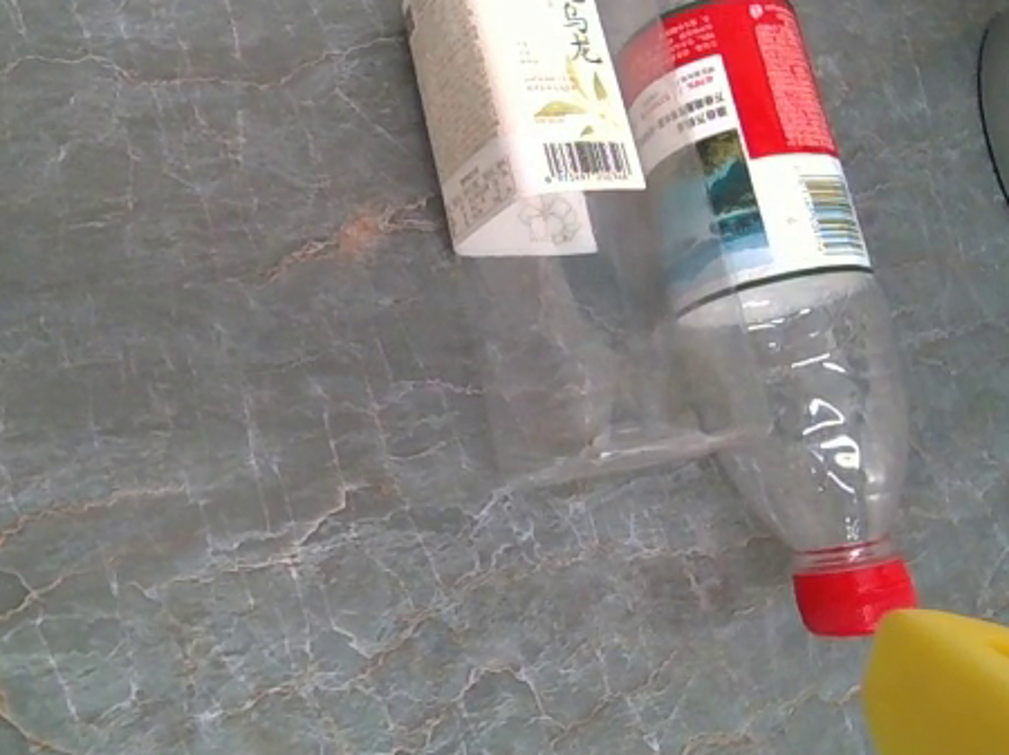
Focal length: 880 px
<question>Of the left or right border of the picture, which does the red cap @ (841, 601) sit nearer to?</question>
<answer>Right.</answer>
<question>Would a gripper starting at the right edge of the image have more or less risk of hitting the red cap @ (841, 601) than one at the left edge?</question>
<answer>More.</answer>
